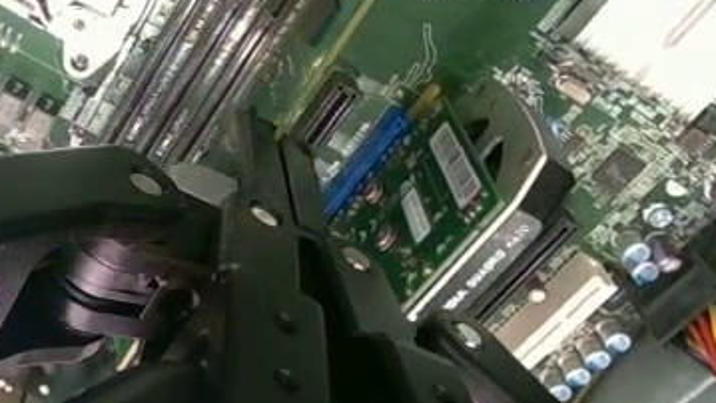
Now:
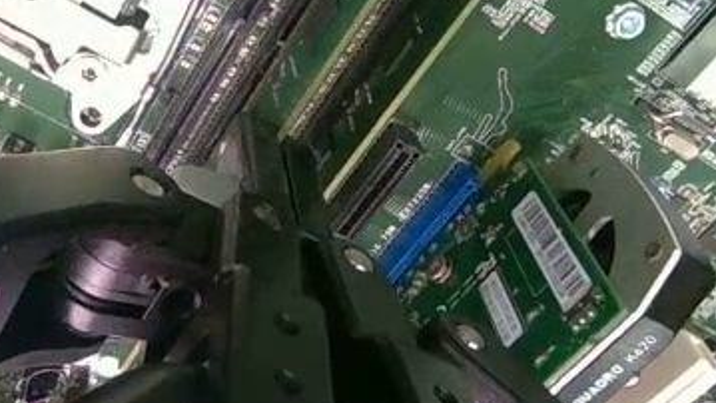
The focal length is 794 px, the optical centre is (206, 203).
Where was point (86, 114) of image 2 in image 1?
[76, 60]
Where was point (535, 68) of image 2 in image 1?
[454, 25]
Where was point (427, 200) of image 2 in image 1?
[366, 138]
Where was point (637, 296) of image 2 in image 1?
[512, 192]
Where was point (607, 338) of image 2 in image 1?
[490, 226]
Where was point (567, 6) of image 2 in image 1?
out of view
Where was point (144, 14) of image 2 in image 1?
out of view
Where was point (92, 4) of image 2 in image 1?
out of view
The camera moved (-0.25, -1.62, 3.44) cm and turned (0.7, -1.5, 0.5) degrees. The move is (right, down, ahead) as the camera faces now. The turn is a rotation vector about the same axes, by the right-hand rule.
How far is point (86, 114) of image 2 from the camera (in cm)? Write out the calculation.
Same point in image 1: (76, 60)
Lens distortion: small
With the camera's turn undone = (76, 60) rotated by (-0.7, 1.5, -0.5) degrees = (96, 72)
Disparity in y = 72 − 114 = -42 px
Pixels from centre = 72 − 203 = -131 px
Depth = (focal length × move down − pixels from centre × move ahead) ÷ disparity = (794 × (-1.62) − (-131) × 3.44) ÷ (-42) = (-1286.28 − (-450.64)) ÷ (-42) = -835.64 ÷ (-42) = 19.9 cm
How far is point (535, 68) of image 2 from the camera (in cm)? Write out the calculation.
Same point in image 1: (454, 25)
Lens distortion: small
With the camera's turn undone = (454, 25) rotated by (-0.7, 1.5, -0.5) degrees = (475, 31)
Disparity in x = 475 − 535 = -60 px
Pixels from centre = 475 − 206 = 269 px
Depth = (focal length × move right − pixels from centre × move ahead) ÷ disparity = (794 × (-0.25) − 269 × 3.44) ÷ (-60) = (-198.5 − 925.36) ÷ (-60) = -1123.86 ÷ (-60) = 18.7 cm
